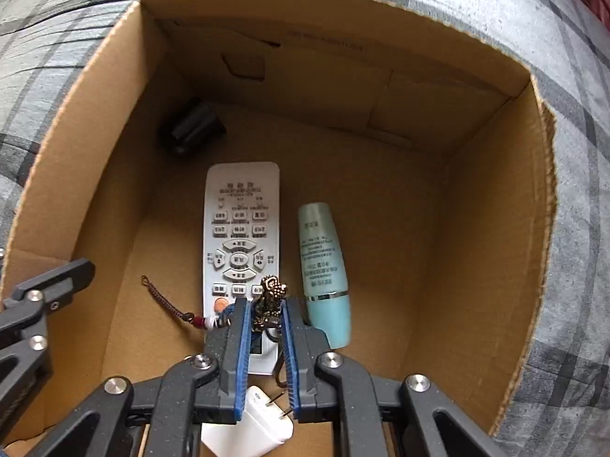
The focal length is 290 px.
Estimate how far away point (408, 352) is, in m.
0.159
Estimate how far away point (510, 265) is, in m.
0.082
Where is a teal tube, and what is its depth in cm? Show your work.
Location: (323, 269)
Edges: (302, 278), (345, 273)
Span in the image = √((345 − 302)² + (278 − 273)²) = 43 px
Real span ≈ 2.5 cm
Depth = focal length × real span / span in the image = 290 × 2.5 / 43 = 16.9 cm
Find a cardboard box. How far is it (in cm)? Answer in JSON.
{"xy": [385, 115], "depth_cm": 16.1}
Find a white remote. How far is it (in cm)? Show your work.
Location: (241, 196)
Edges: (204, 243), (279, 243)
Span in the image = 279 − 204 = 75 px
Real span ≈ 4.5 cm
Depth = focal length × real span / span in the image = 290 × 4.5 / 75 = 17.4 cm
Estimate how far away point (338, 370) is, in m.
0.071
